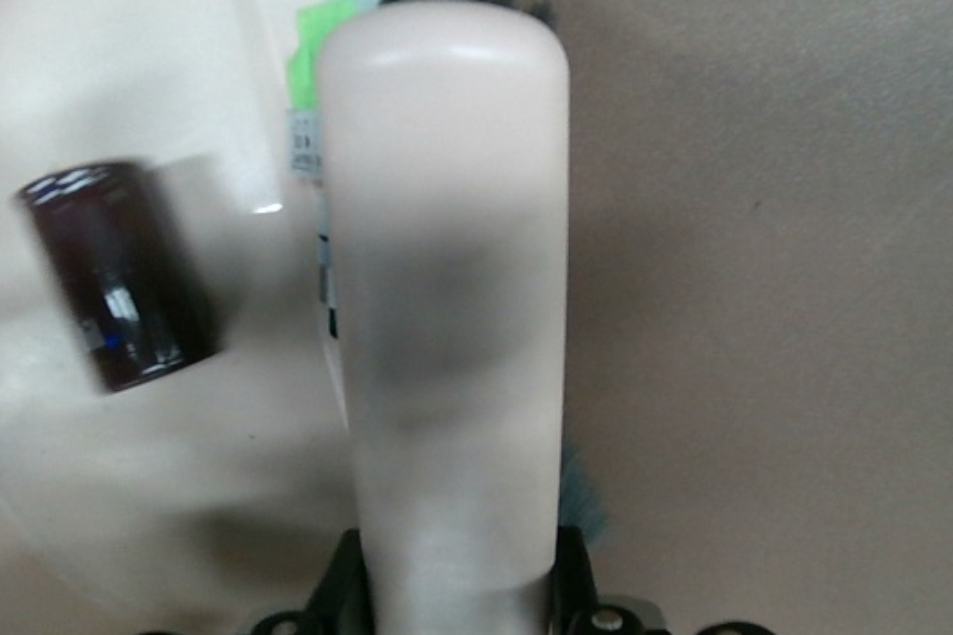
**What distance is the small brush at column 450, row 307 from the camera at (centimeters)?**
11.7 centimeters.

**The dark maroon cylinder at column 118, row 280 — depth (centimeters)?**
17.1 centimeters.

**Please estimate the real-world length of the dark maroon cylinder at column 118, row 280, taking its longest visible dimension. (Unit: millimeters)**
55 millimeters.

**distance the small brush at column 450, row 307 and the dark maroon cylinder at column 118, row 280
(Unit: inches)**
4.0 inches.

